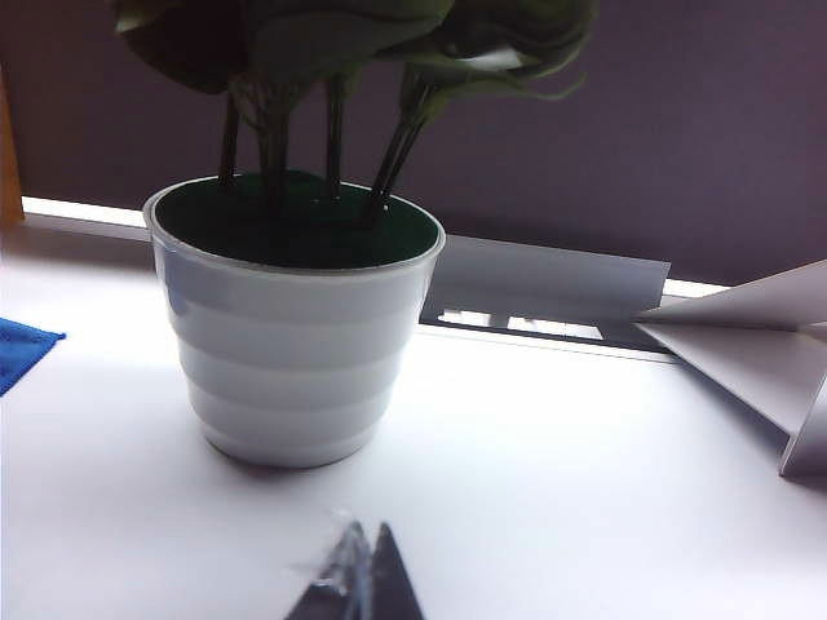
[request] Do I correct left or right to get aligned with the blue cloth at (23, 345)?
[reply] Left.
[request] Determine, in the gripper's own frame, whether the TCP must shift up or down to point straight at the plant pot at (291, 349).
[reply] Down.
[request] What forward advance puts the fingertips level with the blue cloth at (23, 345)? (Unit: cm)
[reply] Around 27.8 centimeters.
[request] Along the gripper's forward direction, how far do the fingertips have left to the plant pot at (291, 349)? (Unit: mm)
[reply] Around 179 millimeters.
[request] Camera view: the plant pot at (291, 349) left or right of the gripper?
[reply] Left.
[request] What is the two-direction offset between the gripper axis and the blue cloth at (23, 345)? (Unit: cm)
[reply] 27.1 centimeters left, then 13.9 centimeters down.
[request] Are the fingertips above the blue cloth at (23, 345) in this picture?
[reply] No.
